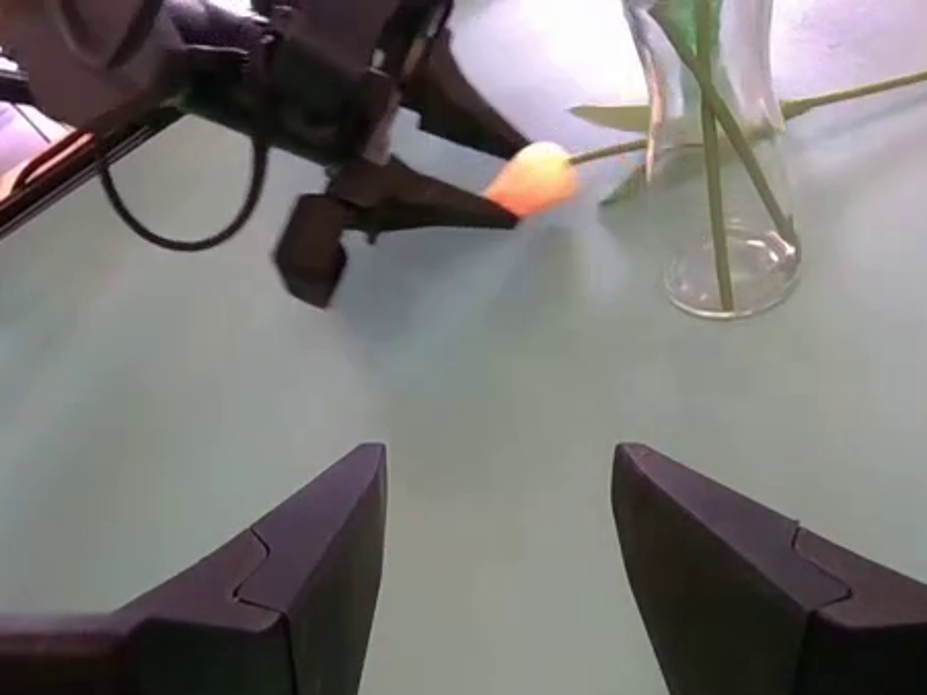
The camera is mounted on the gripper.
(1) Which side should I shove the leaf located at x=613, y=116 from, right or left, so it slides out of the frame across the closer side edge?
Solution: left
(2) If the gripper must avoid moving toward the leaf located at x=613, y=116, should it shift right or left in the camera image?
Solution: left
(3) In a re-render with exponential distance fog, which would show stronger contrast, the stem located at x=714, y=184 or the leaf located at x=613, y=116?
Solution: the stem
